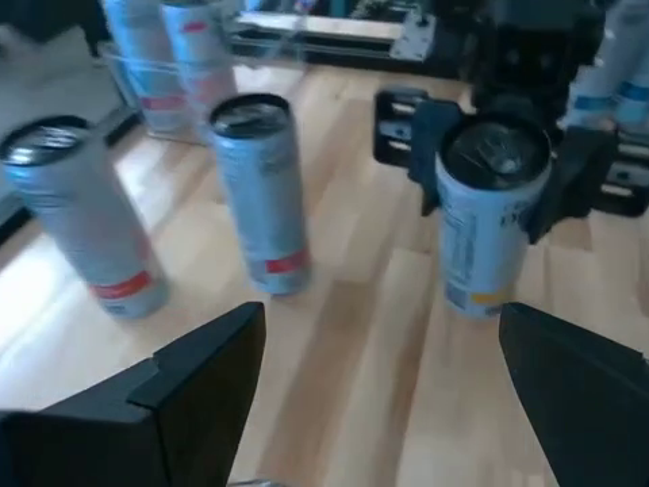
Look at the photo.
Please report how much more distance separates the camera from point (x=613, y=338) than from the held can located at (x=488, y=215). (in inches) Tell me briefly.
Around 3.9 inches, I think.

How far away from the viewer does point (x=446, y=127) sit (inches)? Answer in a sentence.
It's 10.1 inches away.

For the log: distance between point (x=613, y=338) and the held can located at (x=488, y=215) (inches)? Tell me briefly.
Close to 7.5 inches.

